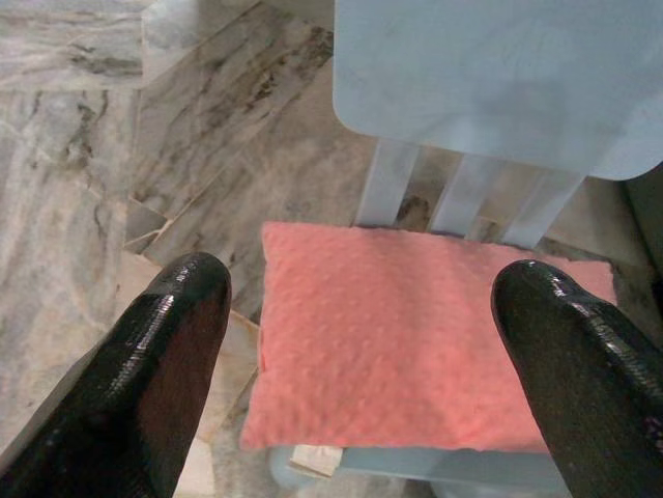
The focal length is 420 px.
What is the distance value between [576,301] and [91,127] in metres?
1.06

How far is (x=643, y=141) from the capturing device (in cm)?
39.4

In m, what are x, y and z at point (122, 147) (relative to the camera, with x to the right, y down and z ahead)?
(-0.461, -0.228, 0.905)

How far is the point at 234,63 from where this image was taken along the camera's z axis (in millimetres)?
1064

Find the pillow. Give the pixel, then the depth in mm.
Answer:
[404, 354], 399 mm

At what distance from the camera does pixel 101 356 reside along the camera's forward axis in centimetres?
6.4

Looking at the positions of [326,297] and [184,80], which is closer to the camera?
[326,297]

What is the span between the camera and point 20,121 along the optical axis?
35.29 inches

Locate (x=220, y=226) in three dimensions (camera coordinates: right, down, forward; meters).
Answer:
(-0.234, -0.052, 0.854)

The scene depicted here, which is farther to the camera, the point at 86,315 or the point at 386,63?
the point at 86,315

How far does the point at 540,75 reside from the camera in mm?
354

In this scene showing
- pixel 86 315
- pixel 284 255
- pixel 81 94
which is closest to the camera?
pixel 284 255

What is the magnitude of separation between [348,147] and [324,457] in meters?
0.74

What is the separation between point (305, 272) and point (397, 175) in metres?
0.14

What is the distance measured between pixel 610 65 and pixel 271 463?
66.4 cm

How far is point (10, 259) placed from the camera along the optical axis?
767 mm

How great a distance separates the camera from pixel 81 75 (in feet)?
3.21

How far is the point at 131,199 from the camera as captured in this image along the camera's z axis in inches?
33.62
